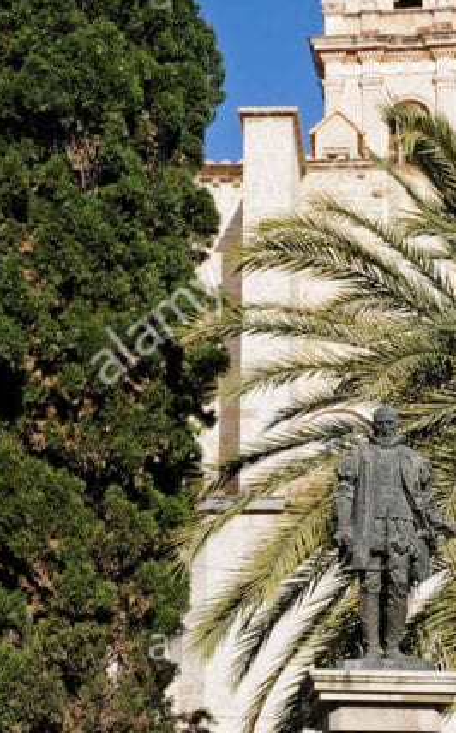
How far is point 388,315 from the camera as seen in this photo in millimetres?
12435

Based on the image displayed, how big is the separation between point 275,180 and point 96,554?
1005cm

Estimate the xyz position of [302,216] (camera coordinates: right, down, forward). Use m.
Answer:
(0.63, -1.25, 12.19)

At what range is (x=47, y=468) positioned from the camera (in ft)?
41.0

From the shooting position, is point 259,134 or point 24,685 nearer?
point 24,685

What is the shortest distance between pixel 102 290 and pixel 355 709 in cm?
518

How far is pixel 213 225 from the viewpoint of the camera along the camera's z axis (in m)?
14.4

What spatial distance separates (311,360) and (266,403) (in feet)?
27.0

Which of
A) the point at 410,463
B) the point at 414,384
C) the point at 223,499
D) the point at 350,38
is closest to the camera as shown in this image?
the point at 410,463

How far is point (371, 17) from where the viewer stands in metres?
36.9

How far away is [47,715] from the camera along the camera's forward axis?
12.2m

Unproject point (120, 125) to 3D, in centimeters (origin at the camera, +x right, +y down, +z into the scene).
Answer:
(-97, -219, 1336)

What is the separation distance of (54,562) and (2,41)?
4.72 m

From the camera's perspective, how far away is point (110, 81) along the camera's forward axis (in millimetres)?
13391

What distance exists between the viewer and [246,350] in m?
20.0

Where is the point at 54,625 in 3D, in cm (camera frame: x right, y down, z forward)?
(-146, 219, 1237)

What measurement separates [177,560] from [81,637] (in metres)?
1.12

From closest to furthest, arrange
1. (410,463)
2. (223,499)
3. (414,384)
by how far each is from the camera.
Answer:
(410,463) < (414,384) < (223,499)

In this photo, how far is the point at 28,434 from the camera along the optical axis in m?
12.8

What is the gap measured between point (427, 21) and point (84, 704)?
2773 centimetres

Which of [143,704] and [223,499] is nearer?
[143,704]

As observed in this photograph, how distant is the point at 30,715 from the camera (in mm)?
12130

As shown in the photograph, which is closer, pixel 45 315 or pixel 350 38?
pixel 45 315
